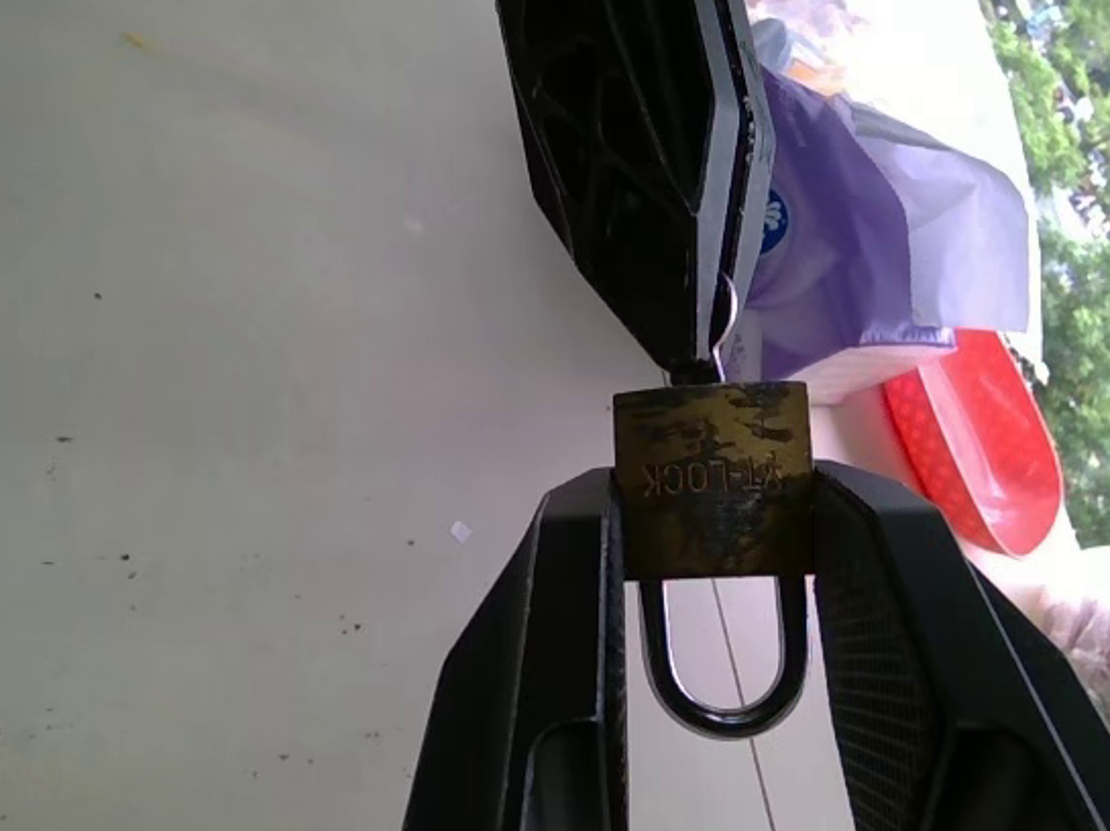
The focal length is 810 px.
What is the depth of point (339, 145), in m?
0.24
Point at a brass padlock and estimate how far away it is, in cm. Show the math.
Pixel: (713, 457)
Opposite edges: (711, 384), (723, 737)
Apparent size = sqrt((723 - 711)^2 + (737 - 384)^2) = 353 px
Actual size ≈ 4.2 cm
Depth = focal length * actual size / apparent size = 810 * 4.2 / 353 = 9.6 cm
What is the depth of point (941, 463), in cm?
41.4
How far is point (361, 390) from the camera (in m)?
0.21
